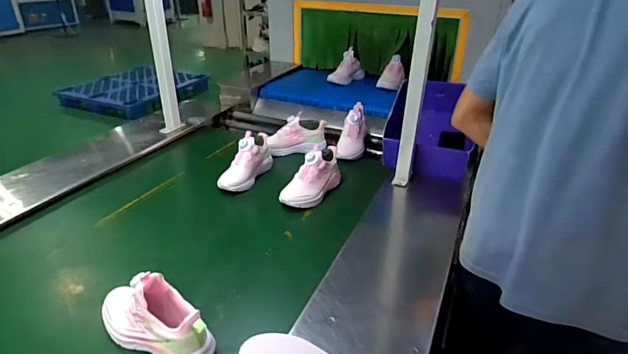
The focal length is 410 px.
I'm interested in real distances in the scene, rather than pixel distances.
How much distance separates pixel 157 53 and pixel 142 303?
3.139 feet

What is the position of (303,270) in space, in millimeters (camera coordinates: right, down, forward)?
(-24, 208, 908)

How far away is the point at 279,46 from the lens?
1.988 metres

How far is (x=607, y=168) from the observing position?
57.8 centimetres

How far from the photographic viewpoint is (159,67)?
137.6 centimetres

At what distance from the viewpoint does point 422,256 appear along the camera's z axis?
4.422ft

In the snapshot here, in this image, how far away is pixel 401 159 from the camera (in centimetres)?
115.5

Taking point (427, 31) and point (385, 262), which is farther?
point (385, 262)

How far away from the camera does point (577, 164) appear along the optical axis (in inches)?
23.82

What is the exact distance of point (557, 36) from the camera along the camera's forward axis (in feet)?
2.005

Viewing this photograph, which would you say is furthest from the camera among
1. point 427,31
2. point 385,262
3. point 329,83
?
point 329,83

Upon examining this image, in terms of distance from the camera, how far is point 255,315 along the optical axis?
0.795m

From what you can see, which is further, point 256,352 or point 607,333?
point 607,333

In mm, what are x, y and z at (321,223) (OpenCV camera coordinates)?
(20, 118, 1050)

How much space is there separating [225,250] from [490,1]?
4.759 feet

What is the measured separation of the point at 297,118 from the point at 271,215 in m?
0.419

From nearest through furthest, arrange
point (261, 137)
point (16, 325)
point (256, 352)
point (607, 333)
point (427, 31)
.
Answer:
point (256, 352) → point (607, 333) → point (16, 325) → point (427, 31) → point (261, 137)

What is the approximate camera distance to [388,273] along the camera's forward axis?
3.829ft

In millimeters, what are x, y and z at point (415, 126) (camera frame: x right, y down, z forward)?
(273, -137, 1100)

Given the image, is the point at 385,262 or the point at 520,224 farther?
the point at 385,262

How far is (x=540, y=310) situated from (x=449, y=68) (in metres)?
1.197

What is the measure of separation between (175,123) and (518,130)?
118.2 cm

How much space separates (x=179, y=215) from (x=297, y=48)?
1190 mm
